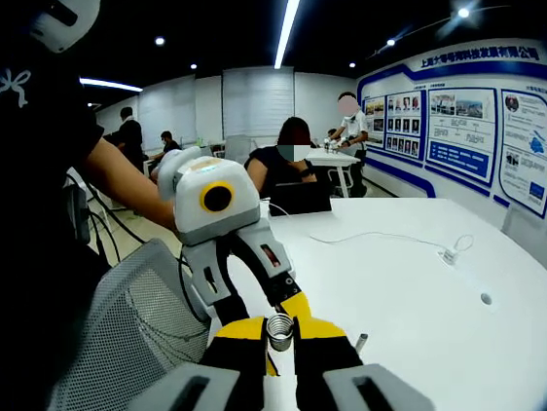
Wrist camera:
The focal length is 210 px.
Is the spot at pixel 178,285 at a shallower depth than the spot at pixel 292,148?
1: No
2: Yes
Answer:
2
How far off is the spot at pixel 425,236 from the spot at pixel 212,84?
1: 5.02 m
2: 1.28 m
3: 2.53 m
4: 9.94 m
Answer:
1
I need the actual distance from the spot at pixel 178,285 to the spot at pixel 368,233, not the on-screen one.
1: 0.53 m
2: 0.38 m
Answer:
1
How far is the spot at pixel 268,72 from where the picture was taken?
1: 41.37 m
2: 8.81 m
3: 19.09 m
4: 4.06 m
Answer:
4
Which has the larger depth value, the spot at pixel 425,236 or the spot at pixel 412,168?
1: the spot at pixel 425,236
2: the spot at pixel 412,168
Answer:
2
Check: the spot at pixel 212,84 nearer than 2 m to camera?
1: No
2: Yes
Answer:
1
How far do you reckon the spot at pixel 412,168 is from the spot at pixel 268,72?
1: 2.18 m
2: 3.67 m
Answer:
2
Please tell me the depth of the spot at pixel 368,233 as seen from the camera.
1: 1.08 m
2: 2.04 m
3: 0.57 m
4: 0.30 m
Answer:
3
